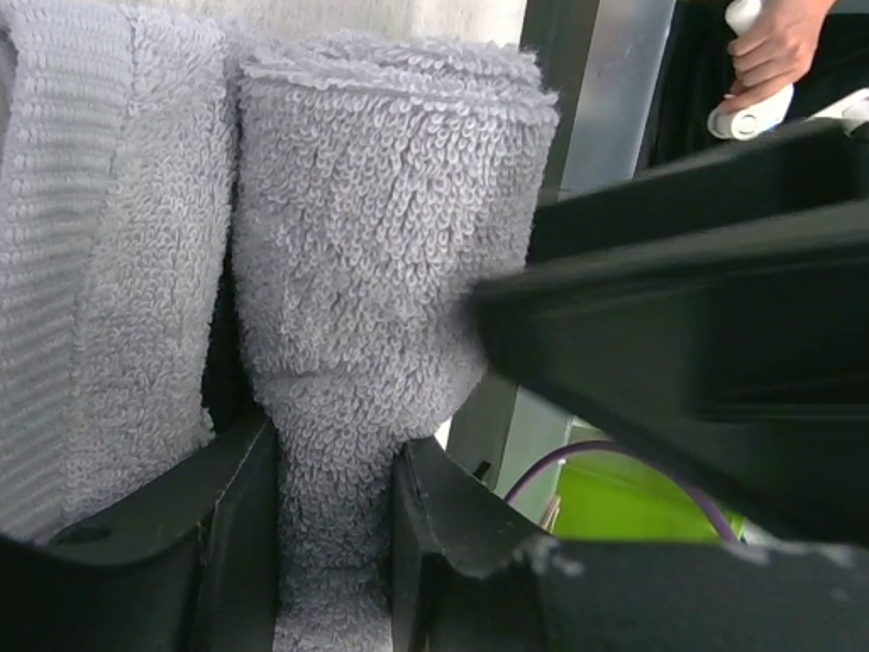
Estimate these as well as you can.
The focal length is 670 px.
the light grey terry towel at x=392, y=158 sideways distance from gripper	10 mm right
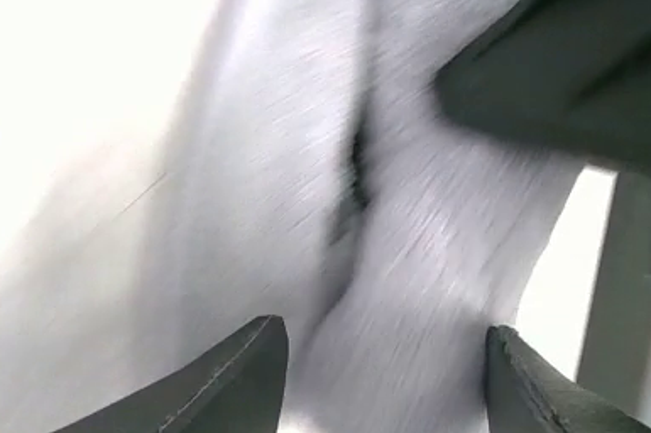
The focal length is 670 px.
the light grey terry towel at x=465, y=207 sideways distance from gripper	18 mm right
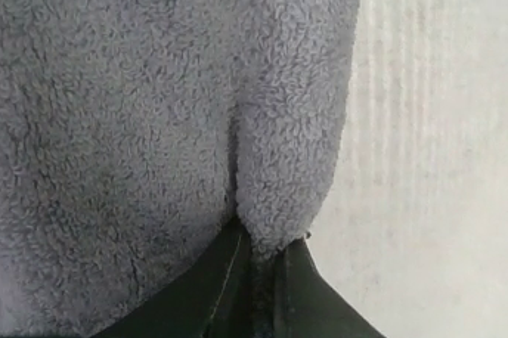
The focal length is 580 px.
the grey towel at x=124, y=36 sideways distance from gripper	25 mm left
